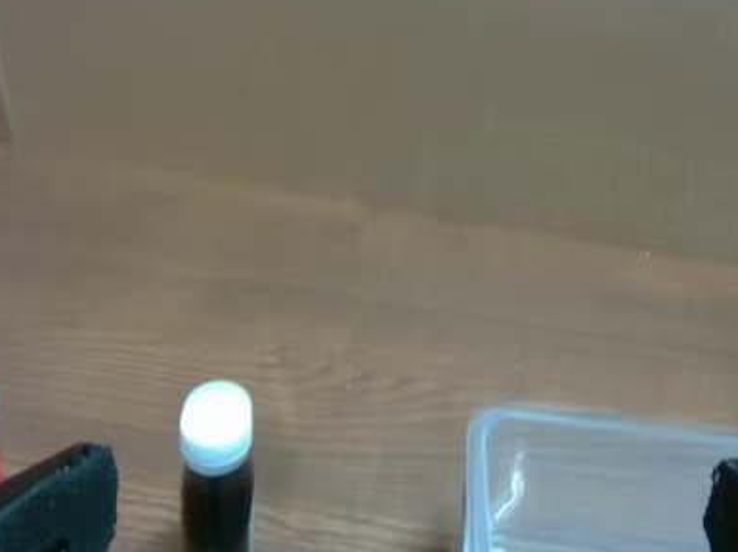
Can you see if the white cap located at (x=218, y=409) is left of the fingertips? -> Yes.
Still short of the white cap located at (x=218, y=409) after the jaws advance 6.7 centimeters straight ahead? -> Yes.
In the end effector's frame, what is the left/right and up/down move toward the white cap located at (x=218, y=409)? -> Left by 8.2 centimeters, then down by 10.2 centimeters.
